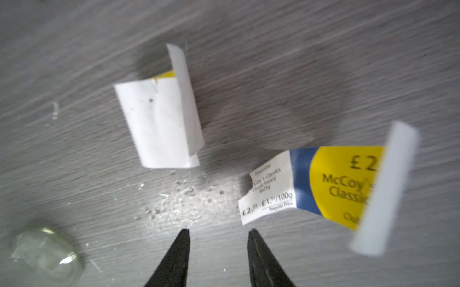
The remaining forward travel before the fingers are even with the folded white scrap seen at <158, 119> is 0.9 centimetres.
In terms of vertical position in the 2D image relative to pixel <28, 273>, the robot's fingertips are further up.
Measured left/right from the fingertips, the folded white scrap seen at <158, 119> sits 3.0 centimetres left.
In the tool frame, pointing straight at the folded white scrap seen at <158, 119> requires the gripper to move up.
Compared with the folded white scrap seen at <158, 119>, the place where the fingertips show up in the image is lower.
